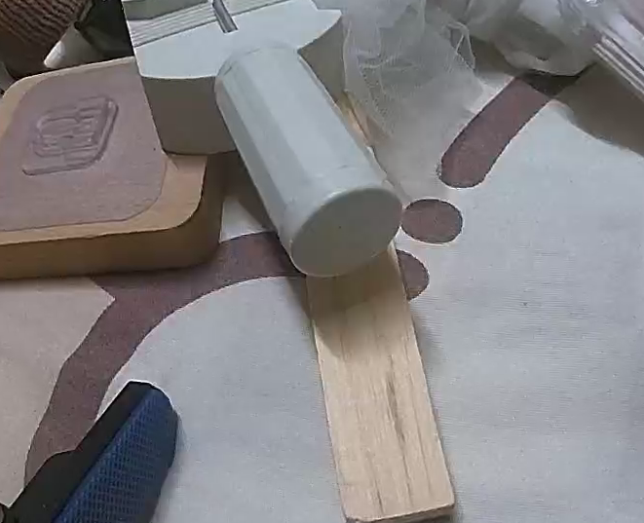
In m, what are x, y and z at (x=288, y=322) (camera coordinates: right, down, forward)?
(-0.007, 0.012, 0.118)

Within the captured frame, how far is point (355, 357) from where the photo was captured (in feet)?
0.338

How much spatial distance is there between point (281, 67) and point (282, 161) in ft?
0.077

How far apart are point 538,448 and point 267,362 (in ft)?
0.171

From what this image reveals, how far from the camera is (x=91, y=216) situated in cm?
12.6

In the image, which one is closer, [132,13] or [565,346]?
[565,346]

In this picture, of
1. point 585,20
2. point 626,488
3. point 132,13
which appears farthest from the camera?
point 132,13

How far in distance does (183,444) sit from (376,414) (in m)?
0.037

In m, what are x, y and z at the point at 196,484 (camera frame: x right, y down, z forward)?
(-0.024, 0.040, 0.102)

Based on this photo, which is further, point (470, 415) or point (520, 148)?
point (520, 148)

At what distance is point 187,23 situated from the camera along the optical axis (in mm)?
133

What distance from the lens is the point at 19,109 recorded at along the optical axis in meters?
0.152

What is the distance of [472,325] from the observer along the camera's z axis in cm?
11.0

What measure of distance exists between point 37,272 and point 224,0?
0.080 meters

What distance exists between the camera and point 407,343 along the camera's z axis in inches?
4.03

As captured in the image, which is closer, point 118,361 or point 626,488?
point 626,488

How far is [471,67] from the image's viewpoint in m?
0.141

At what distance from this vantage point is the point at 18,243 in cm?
12.6

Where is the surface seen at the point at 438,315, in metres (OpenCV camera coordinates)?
(0.022, 0.010, 0.113)

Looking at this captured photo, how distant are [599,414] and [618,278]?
1.17 inches

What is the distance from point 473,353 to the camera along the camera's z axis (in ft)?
0.352

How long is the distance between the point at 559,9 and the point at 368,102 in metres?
0.050

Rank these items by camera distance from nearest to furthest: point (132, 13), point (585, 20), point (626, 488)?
1. point (626, 488)
2. point (585, 20)
3. point (132, 13)
